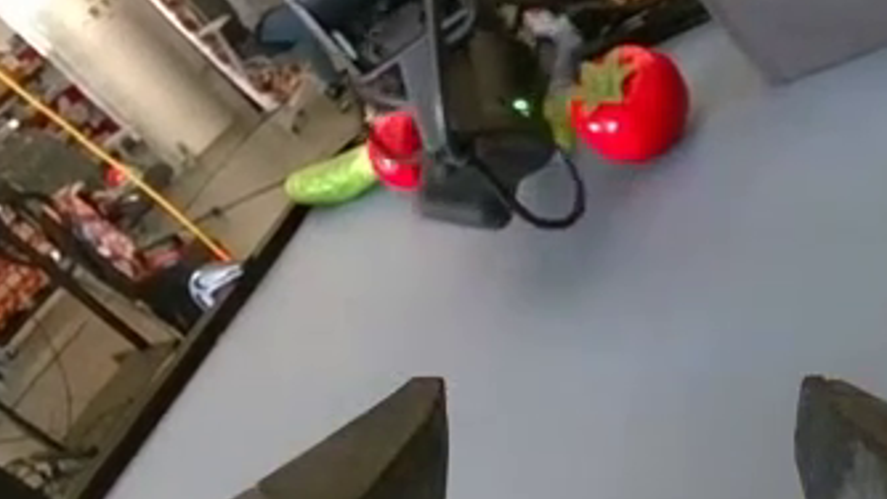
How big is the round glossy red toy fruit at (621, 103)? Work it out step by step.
Physical size ≈ 7.0 cm
Endpoints: (572, 103), (689, 103)
Apparent size = 689 - 572 = 117 px
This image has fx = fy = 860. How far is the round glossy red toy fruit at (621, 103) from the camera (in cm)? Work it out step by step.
Distance from the camera = focal length × physical size / apparent size = 860 × 7.0 / 117 = 51.5 cm
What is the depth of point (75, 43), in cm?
483.3
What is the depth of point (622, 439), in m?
0.374
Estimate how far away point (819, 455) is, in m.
0.098
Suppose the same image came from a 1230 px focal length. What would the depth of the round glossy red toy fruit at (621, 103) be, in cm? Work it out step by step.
Distance from the camera = focal length × physical size / apparent size = 1230 × 7.0 / 117 = 73.6 cm
